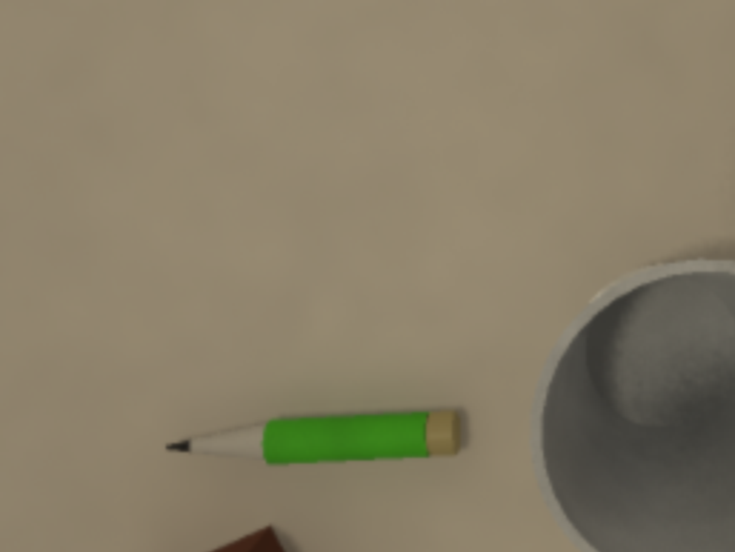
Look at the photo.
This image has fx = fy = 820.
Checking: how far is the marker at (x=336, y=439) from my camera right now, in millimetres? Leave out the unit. 300
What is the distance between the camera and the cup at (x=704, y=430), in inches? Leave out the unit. 10.6
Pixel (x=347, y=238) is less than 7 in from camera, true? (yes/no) no
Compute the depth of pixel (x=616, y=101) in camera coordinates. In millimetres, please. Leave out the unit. 275
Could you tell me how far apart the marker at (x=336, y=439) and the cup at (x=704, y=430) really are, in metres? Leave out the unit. 0.130
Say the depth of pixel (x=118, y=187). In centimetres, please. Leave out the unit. 32.2
